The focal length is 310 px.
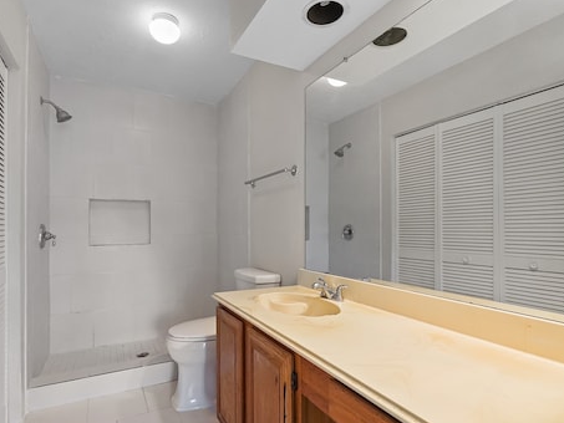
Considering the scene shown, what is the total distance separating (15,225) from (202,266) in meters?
1.59

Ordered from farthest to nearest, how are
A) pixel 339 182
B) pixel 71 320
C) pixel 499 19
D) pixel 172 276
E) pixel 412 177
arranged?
1. pixel 172 276
2. pixel 71 320
3. pixel 339 182
4. pixel 412 177
5. pixel 499 19

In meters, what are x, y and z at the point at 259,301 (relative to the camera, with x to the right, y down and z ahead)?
(-0.11, 0.43, 1.44)

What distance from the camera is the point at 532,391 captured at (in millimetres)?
667

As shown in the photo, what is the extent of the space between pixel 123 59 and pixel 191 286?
1.96 metres

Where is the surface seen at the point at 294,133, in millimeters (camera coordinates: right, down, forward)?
(69, -469, 1970)

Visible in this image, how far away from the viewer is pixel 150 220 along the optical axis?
2818 mm

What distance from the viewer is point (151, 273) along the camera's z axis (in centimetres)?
277

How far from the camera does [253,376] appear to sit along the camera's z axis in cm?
118

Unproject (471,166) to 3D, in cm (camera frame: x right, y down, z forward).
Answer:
(64, -15, 112)

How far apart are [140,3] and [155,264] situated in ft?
6.47

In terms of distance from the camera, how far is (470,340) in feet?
3.18

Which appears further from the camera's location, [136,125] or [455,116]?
[136,125]

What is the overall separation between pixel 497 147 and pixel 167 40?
1.80 metres

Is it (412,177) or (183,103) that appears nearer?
(412,177)

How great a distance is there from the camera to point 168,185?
2.89 m

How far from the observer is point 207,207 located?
3.07m

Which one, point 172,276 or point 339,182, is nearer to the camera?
point 339,182

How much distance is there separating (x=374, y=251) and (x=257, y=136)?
1331mm

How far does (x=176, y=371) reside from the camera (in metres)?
2.22

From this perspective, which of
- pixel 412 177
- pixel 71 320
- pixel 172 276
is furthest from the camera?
pixel 172 276

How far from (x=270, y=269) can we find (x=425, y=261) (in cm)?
112

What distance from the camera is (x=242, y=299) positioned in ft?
4.87
